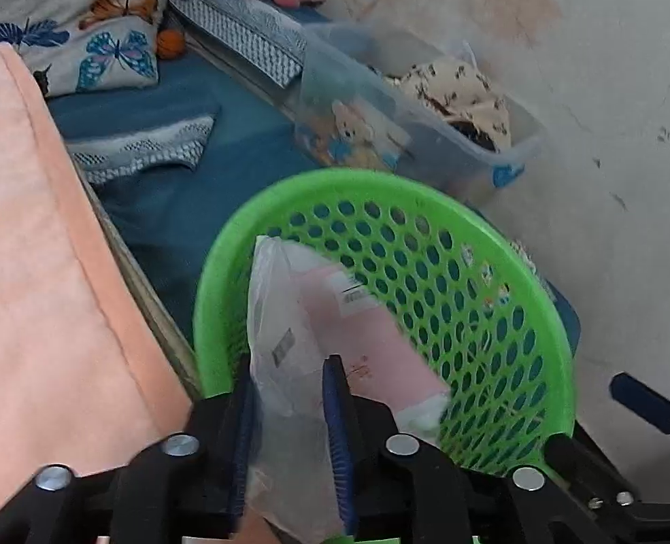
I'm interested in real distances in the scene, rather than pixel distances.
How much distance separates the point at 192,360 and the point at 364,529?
0.154m

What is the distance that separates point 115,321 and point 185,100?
80.3 centimetres

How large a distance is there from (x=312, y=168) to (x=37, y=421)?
2.364 feet

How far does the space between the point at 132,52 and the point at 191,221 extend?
1.776ft

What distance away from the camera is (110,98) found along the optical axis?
0.776 meters

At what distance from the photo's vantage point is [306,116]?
782 mm

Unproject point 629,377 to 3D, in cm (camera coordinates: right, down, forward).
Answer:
(17.8, 6.3, 19.9)

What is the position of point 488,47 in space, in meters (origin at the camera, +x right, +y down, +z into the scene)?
(0.328, -0.455, 0.733)

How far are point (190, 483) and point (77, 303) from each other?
0.518ft

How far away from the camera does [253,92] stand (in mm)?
937

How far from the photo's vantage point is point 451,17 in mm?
750

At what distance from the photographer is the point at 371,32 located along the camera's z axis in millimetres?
829

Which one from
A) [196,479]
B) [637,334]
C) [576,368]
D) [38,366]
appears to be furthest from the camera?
[576,368]

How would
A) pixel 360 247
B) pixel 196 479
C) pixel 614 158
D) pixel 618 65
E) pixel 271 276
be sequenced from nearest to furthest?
pixel 196 479 → pixel 271 276 → pixel 360 247 → pixel 618 65 → pixel 614 158

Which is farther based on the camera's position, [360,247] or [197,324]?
[360,247]

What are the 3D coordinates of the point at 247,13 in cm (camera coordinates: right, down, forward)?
(-19.7, -63.1, 86.6)

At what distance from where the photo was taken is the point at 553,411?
26.0cm

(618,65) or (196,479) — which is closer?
(196,479)

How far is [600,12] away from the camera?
538 millimetres

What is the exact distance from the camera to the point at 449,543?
53mm

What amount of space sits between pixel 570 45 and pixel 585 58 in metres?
0.037

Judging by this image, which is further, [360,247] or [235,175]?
[235,175]

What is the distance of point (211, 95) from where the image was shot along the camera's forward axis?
881mm
